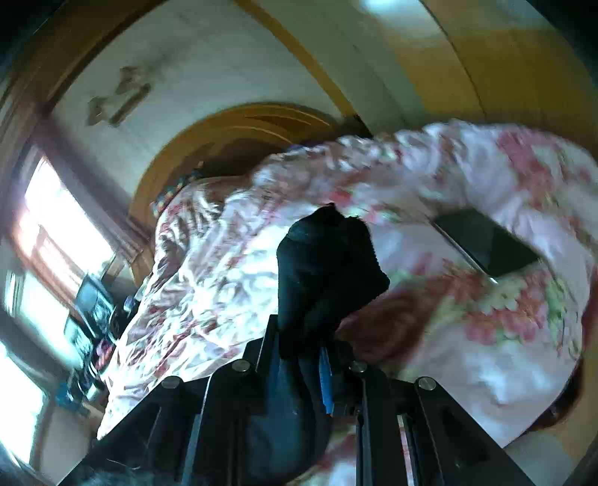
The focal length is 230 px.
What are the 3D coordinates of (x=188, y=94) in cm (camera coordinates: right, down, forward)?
(-88.3, -136.3, 134.8)

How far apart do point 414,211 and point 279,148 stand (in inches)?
66.71

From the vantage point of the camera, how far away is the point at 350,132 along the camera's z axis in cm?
180.4

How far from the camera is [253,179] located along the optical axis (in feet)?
4.335

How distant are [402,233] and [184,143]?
1.818 metres

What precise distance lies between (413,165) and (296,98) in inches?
68.12

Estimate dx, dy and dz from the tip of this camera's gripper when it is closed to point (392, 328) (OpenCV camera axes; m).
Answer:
(0.086, 0.025, 0.062)

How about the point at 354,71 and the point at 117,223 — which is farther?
the point at 117,223

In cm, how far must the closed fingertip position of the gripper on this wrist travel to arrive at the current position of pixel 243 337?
27.1

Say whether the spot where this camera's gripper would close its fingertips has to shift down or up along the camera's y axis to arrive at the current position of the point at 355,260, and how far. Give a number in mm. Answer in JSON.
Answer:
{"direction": "up", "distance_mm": 37}

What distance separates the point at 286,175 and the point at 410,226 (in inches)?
21.42

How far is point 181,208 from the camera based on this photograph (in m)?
1.345

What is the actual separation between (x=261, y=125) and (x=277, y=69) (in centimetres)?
58.0

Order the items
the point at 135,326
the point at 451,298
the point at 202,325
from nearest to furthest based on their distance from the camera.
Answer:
the point at 451,298 → the point at 202,325 → the point at 135,326

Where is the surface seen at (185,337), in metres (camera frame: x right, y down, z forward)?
(-0.272, 0.187, 0.494)

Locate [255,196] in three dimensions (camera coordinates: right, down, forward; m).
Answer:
(-0.135, -0.209, 0.712)

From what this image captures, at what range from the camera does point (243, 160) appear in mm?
1666

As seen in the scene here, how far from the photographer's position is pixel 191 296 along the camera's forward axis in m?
0.696

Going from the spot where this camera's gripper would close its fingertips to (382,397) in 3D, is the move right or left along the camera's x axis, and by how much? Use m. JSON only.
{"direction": "right", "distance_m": 0.026}

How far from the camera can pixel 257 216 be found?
68.2 centimetres

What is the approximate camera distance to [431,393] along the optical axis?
59 millimetres

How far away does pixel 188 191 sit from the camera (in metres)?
1.383

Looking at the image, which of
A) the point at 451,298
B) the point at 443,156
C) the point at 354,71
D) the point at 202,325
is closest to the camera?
the point at 451,298

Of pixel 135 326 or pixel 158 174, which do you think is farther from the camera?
pixel 158 174

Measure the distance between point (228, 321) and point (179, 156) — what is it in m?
1.635

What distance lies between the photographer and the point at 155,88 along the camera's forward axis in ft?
4.002

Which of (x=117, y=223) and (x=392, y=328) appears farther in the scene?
(x=117, y=223)
